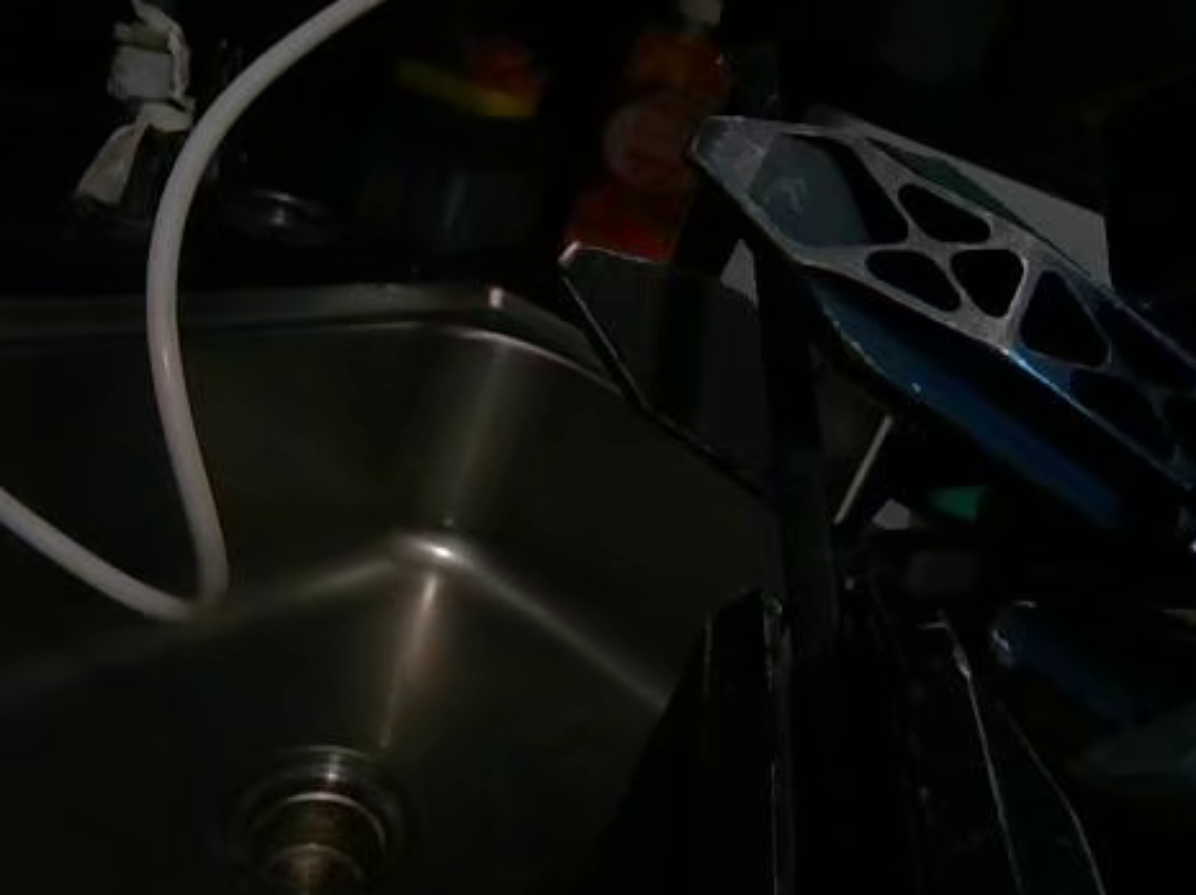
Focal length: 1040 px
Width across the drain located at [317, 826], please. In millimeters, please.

I'd put it at 81 millimeters.

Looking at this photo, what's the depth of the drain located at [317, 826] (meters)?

It's roughly 0.532 meters from the lens.

